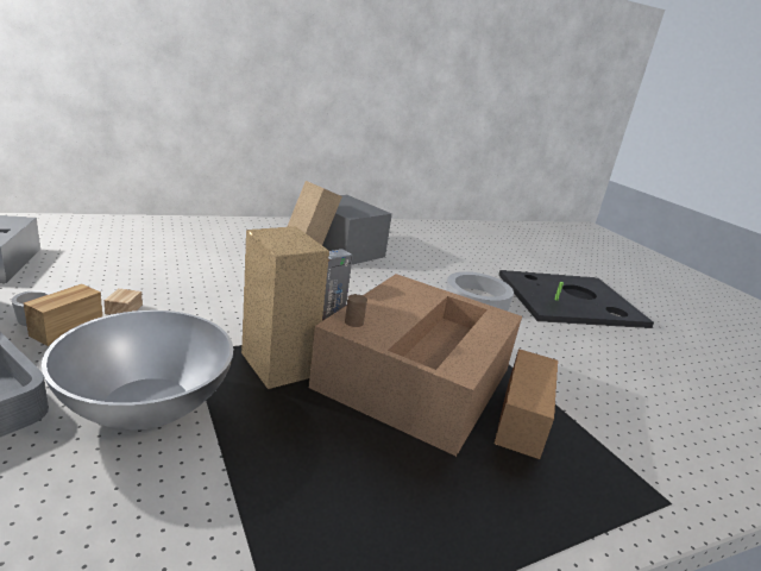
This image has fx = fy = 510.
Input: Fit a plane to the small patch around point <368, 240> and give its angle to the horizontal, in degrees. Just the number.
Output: 90
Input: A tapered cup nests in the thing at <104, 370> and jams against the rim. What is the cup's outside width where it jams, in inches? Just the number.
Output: 5.5
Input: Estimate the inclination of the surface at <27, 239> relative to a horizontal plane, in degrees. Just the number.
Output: 90
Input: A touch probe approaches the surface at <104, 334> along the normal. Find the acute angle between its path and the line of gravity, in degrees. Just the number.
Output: 68
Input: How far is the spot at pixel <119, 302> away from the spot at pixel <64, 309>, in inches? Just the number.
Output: 2.5
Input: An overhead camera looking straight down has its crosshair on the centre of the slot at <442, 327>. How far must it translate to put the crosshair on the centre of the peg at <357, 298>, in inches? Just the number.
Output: 3.6
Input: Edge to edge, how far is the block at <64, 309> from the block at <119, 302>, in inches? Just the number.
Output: 0.5
